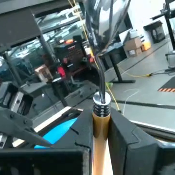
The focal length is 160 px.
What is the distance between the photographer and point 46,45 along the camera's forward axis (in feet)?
11.923

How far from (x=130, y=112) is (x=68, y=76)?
3.388ft

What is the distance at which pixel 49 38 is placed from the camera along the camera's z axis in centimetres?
379.0

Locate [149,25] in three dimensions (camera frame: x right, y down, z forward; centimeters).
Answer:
(199.4, -196.8, 508.3)

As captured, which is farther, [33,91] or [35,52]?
[35,52]

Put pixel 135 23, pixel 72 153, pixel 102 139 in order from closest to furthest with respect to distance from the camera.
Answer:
pixel 72 153 < pixel 102 139 < pixel 135 23

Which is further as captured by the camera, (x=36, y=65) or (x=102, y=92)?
(x=36, y=65)

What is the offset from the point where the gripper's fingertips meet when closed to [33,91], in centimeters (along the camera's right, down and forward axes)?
(-35.1, 0.5, 88.9)

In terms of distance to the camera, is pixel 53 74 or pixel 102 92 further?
pixel 53 74

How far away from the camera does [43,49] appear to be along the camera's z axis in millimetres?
3651

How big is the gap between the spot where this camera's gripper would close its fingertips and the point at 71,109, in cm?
64.0

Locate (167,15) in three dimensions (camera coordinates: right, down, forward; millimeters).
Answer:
(1479, -1338, 2943)

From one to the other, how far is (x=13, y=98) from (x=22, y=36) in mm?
3545

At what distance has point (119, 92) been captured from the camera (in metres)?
3.035

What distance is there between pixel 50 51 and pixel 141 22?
3.095 metres

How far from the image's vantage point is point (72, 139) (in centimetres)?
6.4

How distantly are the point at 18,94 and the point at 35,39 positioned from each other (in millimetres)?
3681

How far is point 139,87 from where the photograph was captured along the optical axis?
290.2cm

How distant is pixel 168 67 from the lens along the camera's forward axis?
3.155 metres

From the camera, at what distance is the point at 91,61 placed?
2.501 m

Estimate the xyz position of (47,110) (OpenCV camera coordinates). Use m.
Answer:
(-0.924, 0.535, 3.560)

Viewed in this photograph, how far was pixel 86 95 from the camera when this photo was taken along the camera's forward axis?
3.647m

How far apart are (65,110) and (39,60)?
307.5 cm

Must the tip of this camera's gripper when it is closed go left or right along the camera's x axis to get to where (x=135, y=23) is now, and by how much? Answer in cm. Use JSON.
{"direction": "right", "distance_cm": 153.1}

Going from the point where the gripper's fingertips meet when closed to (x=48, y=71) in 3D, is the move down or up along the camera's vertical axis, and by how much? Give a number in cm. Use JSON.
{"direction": "up", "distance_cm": 28.0}

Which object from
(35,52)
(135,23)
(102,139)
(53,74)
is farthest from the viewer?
(135,23)
